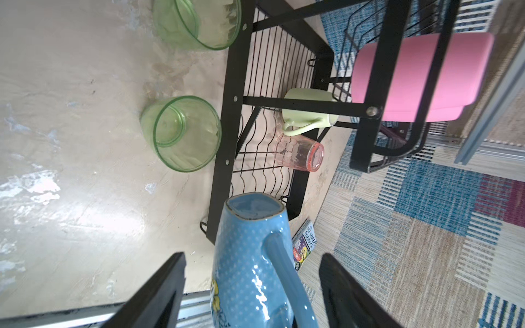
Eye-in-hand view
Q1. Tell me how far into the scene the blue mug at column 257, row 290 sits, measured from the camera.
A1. around 0.136 m

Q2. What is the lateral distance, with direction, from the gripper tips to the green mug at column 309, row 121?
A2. 0.118 m to the right

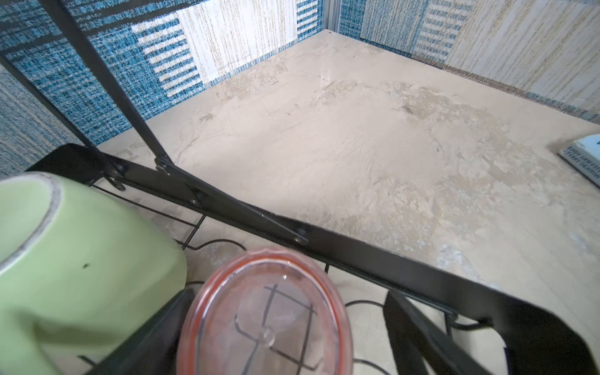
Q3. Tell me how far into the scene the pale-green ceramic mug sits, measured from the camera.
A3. around 0.096 m

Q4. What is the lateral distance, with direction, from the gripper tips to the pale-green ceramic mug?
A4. 0.091 m to the left

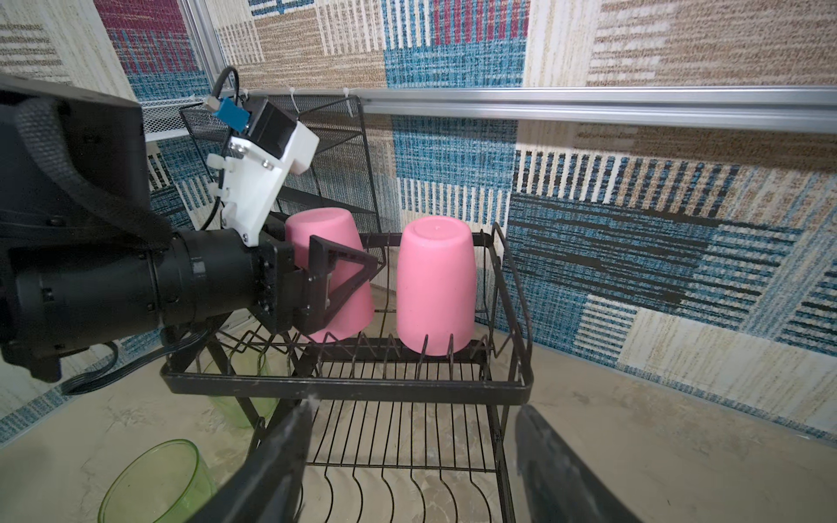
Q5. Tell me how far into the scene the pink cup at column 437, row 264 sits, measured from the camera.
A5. around 0.235 m

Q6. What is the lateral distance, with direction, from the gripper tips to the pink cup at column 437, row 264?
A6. 0.017 m to the right

